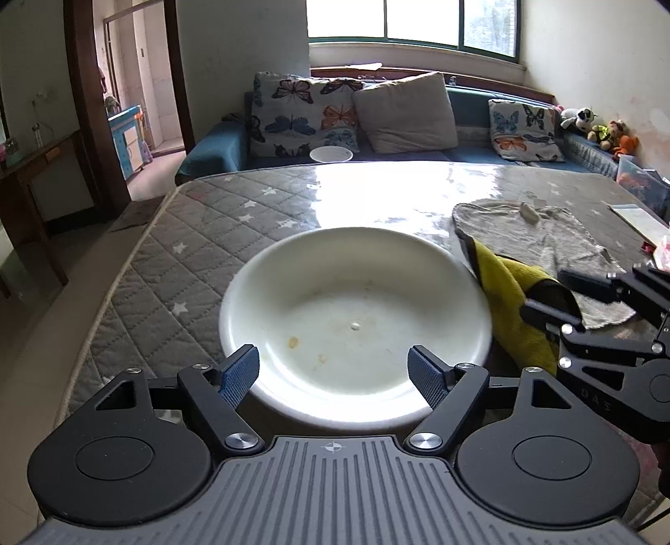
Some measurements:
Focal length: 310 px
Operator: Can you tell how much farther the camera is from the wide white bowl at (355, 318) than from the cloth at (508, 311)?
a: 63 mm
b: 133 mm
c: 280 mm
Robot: a
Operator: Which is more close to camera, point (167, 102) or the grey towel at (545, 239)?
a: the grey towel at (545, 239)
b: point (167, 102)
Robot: a
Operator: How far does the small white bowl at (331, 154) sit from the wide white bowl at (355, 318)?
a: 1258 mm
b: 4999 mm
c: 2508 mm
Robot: a
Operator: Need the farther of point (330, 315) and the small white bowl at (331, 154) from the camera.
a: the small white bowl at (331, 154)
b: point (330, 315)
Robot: a
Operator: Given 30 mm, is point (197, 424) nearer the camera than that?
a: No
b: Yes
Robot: a
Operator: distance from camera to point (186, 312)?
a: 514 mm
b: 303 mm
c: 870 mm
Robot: b
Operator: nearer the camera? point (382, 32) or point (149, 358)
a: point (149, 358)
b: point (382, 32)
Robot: a
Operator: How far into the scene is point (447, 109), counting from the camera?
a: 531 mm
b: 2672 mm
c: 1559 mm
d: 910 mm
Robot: c
